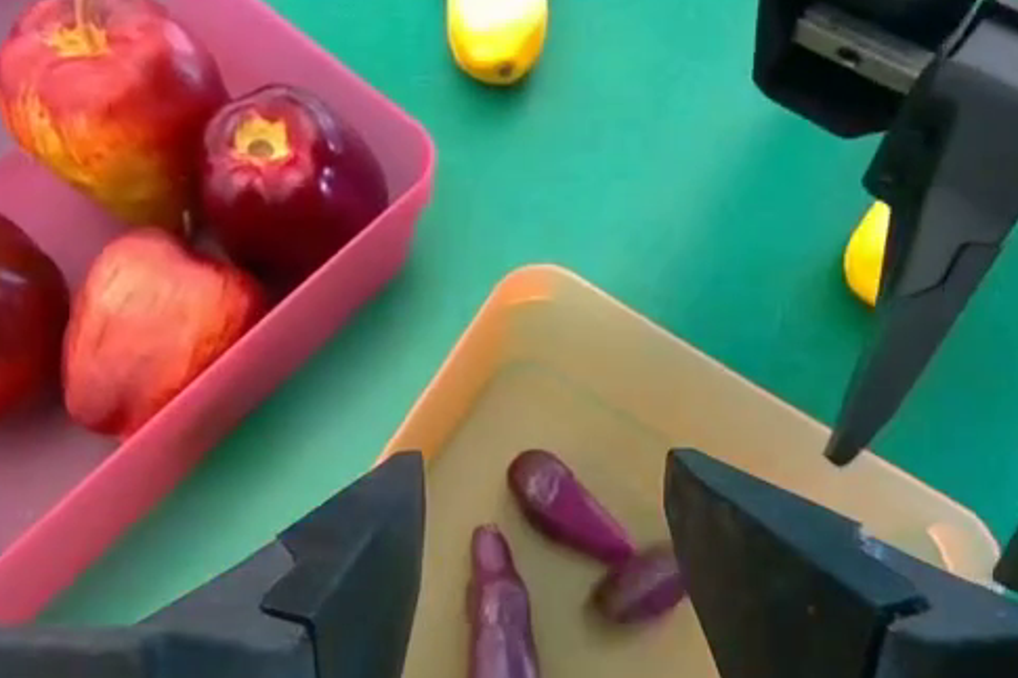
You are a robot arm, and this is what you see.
Query: wondering how long the purple eggplant near column 563, row 511 is
Report lengths in cm.
Result: 5.5
Query: What's the depth to the yellow lemon near column 517, row 26? Report lengths in cm.
Result: 31.0
Query: At what distance from the camera does the purple eggplant near column 563, row 511 appear? Report lengths in cm.
Result: 26.1
Query: will need to grip the purple eggplant near column 563, row 511, how wide is it
Report lengths in cm.
Result: 2.4
